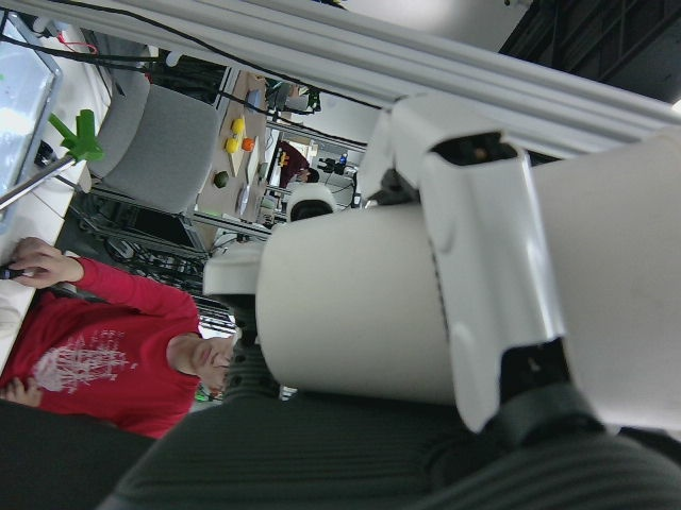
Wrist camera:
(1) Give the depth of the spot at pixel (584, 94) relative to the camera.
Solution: 19 inches
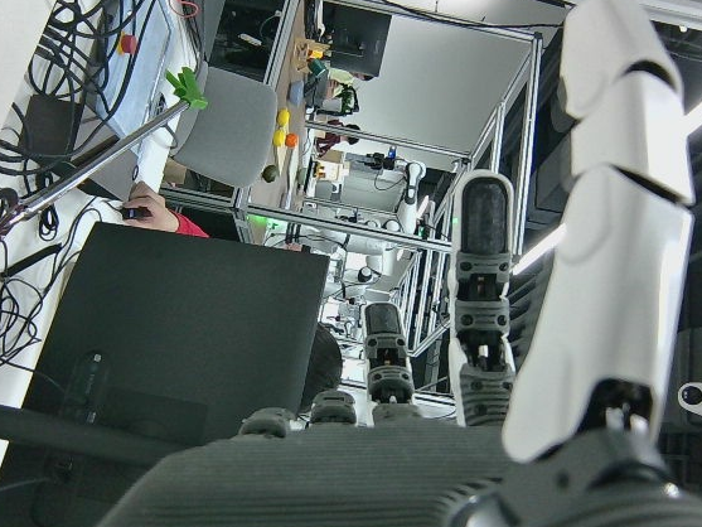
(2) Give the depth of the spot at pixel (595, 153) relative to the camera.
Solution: 4 inches
